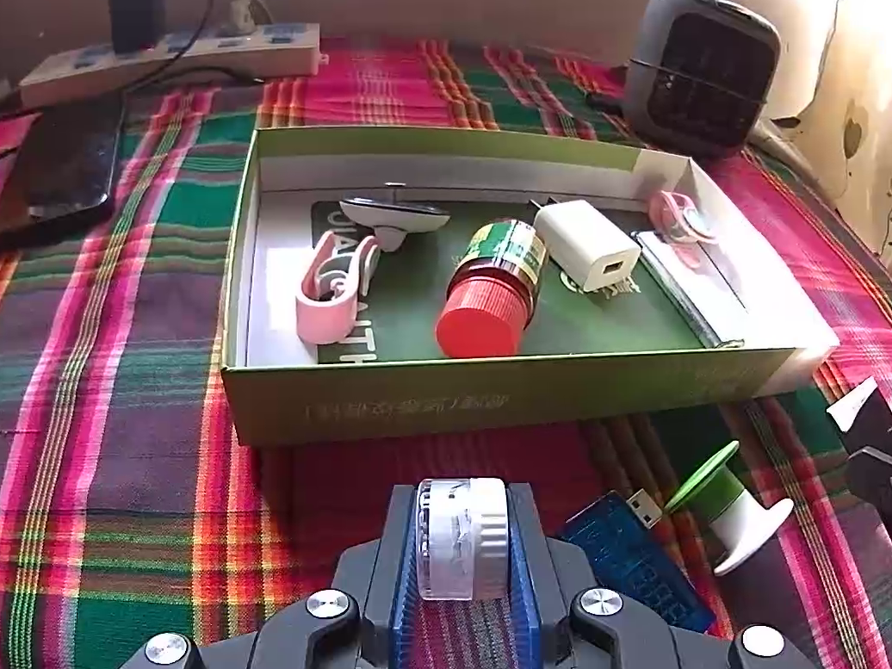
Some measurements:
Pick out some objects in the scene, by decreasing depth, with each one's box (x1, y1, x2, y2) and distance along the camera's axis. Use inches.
white power strip: [19, 24, 320, 108]; 13.0 in
pink plastic clip: [648, 190, 717, 245]; 10.2 in
white charger adapter: [534, 200, 641, 292]; 8.5 in
white suction hook: [340, 186, 450, 252]; 8.1 in
pink plastic clip: [295, 231, 380, 345]; 7.1 in
bottle with red cap: [436, 219, 547, 358]; 6.8 in
green cardboard box: [223, 127, 837, 445]; 6.0 in
green and white hook: [664, 441, 794, 575]; 5.8 in
blue USB device: [559, 491, 715, 633]; 5.6 in

